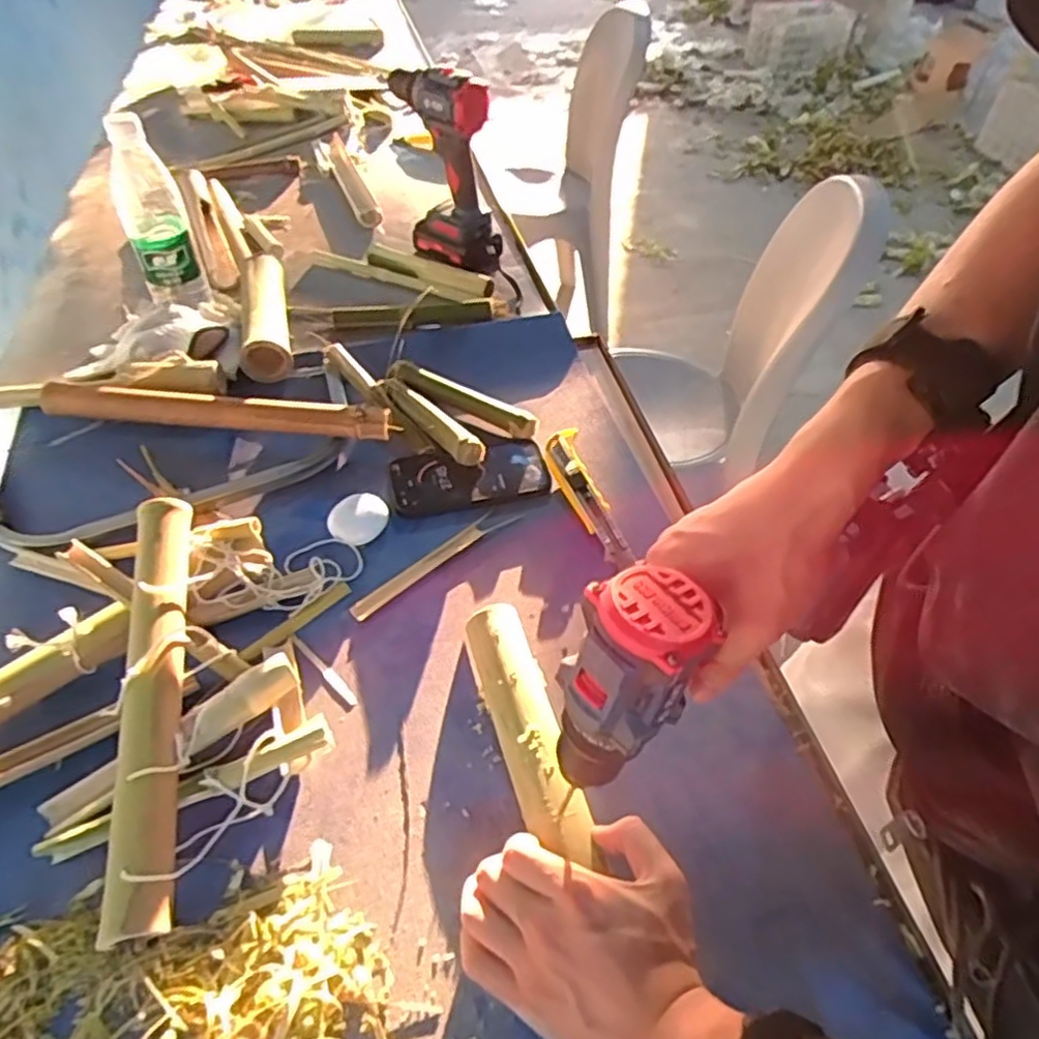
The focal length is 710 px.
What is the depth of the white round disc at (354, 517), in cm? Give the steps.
Opposite edges: (326, 520), (389, 520)
Physical size across the view ≈ 5.5 cm
Size in pixels = 389 − 326 = 63 px
Depth = focal length × physical size ÷ size in pixels = 710 × 5.5 ÷ 63 = 62.0 cm
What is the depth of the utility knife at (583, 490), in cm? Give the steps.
Opposite edges: (557, 431), (620, 569)
Physical size across the view ≈ 13.9 cm
Size in pixels = √((620 − 557)² + (569 − 431)²) = 152 px
Depth = focal length × physical size ÷ size in pixels = 710 × 13.9 ÷ 152 = 64.9 cm
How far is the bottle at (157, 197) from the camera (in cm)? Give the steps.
Opposite edges: (114, 112), (187, 305)
Physical size across the view ≈ 22.8 cm
Size in pixels = √((187 − 114)² + (305 − 112)²) = 206 px
Depth = focal length × physical size ÷ size in pixels = 710 × 22.8 ÷ 206 = 78.6 cm
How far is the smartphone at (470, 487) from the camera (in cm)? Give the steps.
Opposite edges: (390, 492), (544, 462)
Physical size across the view ≈ 14.9 cm
Size in pixels = √((544 − 390)² + (492 − 462)²) = 157 px
Depth = focal length × physical size ÷ size in pixels = 710 × 14.9 ÷ 157 = 67.4 cm
